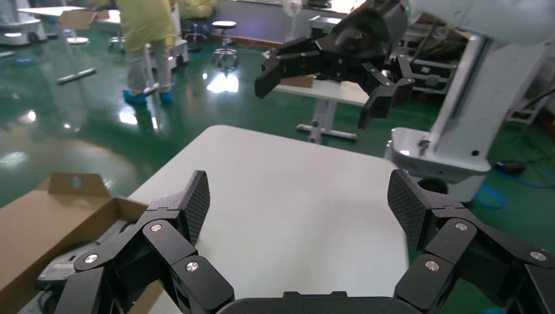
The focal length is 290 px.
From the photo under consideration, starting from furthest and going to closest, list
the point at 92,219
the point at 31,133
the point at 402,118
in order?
the point at 402,118
the point at 31,133
the point at 92,219

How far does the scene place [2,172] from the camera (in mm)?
1722

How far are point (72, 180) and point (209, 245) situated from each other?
0.316 meters

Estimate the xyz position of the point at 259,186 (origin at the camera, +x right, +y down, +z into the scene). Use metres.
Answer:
(-0.045, 0.062, 0.677)

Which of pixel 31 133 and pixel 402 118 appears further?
pixel 402 118

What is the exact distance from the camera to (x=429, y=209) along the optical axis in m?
0.117

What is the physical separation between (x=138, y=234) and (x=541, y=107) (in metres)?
3.885

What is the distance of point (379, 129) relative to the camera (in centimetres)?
250.1

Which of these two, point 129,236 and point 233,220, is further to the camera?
point 233,220

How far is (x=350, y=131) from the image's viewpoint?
2.428 metres

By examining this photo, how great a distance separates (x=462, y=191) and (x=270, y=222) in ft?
4.669

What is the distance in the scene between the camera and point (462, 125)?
1441 millimetres

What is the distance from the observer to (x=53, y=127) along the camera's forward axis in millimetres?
2196

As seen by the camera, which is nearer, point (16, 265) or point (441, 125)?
point (16, 265)

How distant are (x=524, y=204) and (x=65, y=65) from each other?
463.4 cm

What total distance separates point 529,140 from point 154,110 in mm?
3406

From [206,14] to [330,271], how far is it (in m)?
4.558

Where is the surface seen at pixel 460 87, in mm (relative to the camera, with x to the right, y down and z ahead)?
(890, -359, 1382)

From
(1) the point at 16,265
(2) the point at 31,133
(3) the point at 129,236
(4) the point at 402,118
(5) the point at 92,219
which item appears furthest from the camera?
(4) the point at 402,118

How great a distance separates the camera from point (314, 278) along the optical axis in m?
0.479

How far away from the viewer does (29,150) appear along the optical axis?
191.8 centimetres

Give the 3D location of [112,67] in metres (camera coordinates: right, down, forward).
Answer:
(-2.033, -1.137, 3.456)

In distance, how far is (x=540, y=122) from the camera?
290.2 cm
